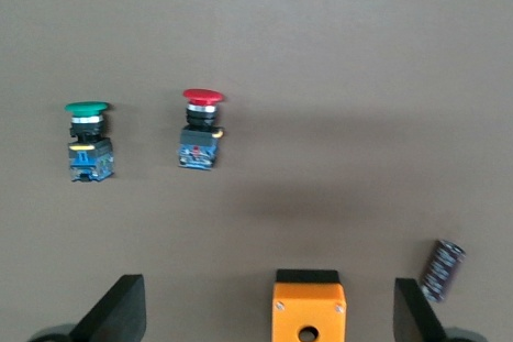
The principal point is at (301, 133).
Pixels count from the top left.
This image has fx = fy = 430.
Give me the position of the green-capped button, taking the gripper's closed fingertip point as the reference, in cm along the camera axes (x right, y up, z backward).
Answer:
[-19.8, 8.3, -24.7]
